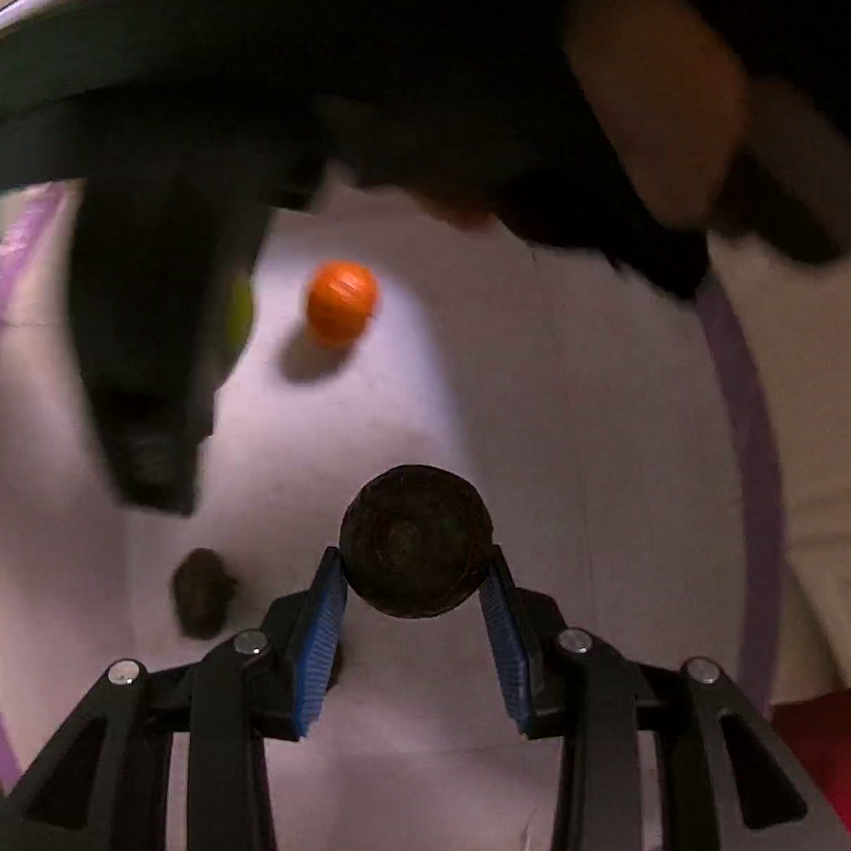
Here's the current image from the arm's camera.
1. Estimate how far from the lens the dark brown round fruit is.
Options: 2.9 inches | 4.1 inches | 5.9 inches
4.1 inches
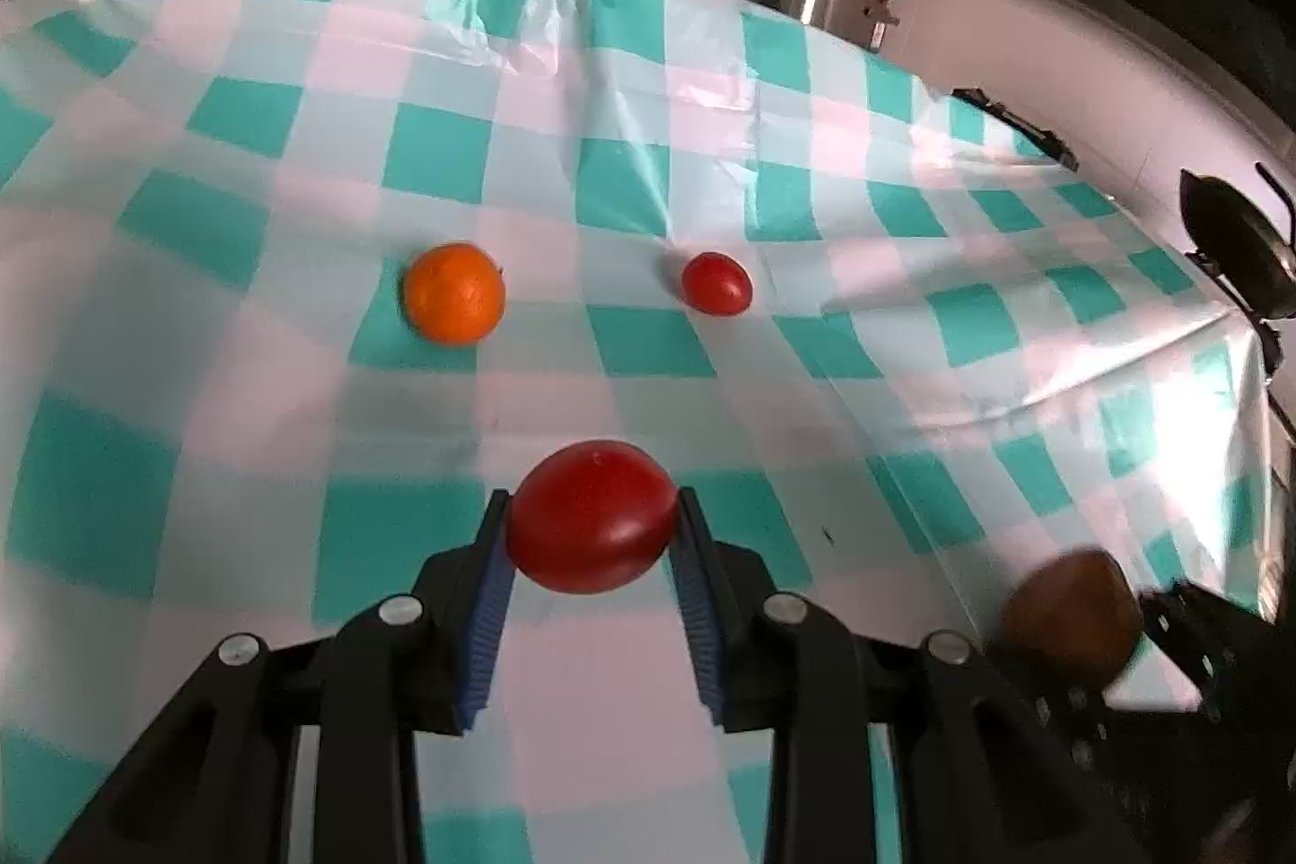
2. Estimate how far from the lens the small red tomato is.
Options: 5.7 inches | 11.4 inches | 2.8 inches | 1.4 inches
11.4 inches
